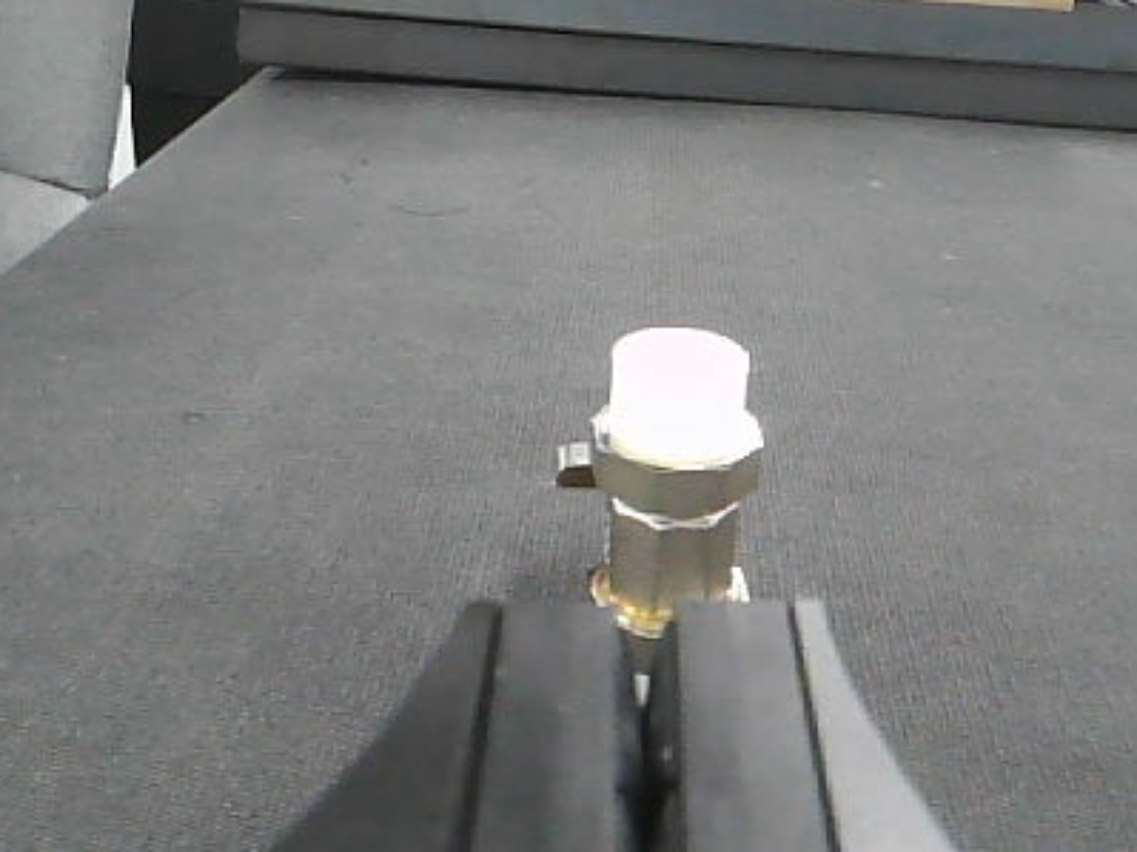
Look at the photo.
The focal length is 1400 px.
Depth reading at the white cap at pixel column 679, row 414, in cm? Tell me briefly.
30.6 centimetres or so.
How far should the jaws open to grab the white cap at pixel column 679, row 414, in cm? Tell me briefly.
Probably around 3.0 centimetres.
